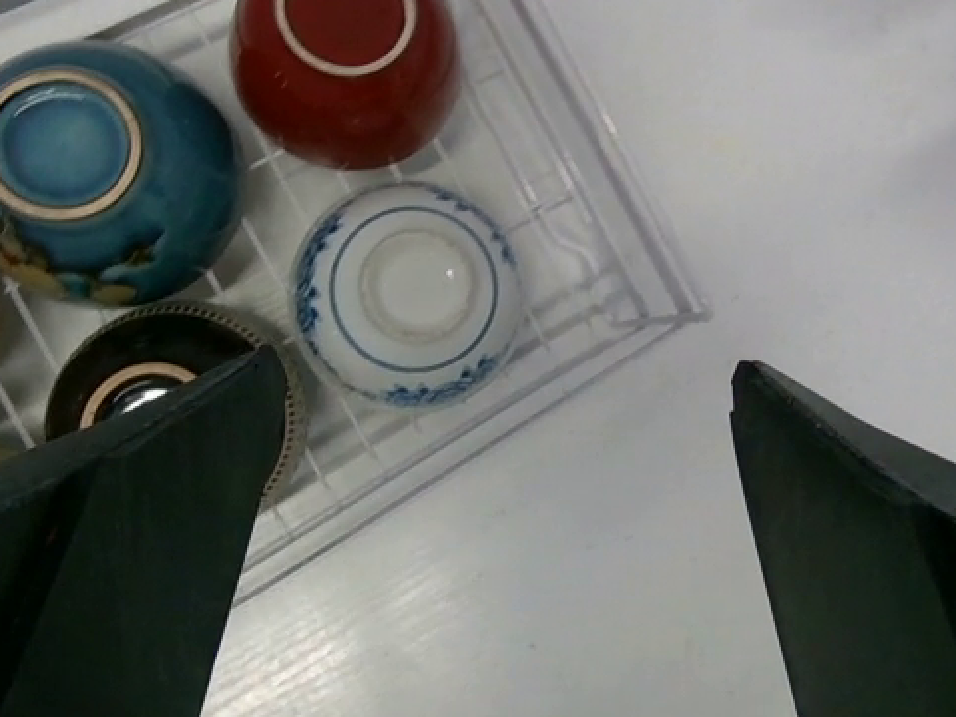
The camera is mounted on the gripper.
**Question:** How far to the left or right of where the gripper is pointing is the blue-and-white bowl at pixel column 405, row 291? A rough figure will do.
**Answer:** Left by 5 cm

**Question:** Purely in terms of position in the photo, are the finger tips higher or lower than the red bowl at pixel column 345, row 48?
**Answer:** Lower

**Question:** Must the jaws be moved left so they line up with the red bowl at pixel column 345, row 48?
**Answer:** Yes

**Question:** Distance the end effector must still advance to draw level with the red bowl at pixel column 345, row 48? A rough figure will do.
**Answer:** 21 cm

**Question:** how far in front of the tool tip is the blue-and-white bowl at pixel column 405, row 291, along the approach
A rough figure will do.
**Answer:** 13 cm

